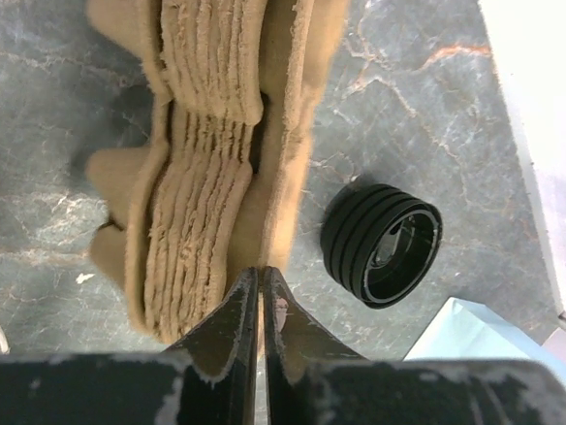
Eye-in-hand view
Operator: Does the surface at (390, 324) lie farther from the camera than the surface at (440, 146)? Write 1 for yes and 0 for no.
Robot: 1
Operator: depth of the surface at (103, 143)
Robot: Approximately 21.8 cm.
Operator: please estimate depth for the surface at (190, 72)
Robot: Approximately 13.7 cm.
Operator: How far does the surface at (265, 174) lie from the point of view of this shot?
Robot: Approximately 15.1 cm.
